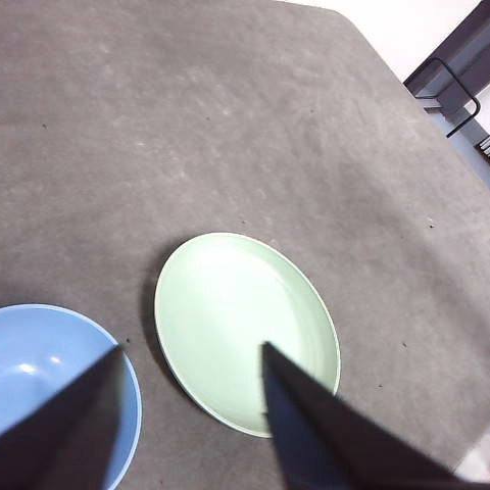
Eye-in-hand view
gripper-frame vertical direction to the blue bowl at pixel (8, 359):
down
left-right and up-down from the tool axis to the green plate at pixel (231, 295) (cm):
3.5 right and 13.6 down
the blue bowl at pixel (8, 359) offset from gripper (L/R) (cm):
13.1 left
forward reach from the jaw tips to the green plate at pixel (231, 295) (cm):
30.8
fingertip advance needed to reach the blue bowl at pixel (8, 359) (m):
0.173
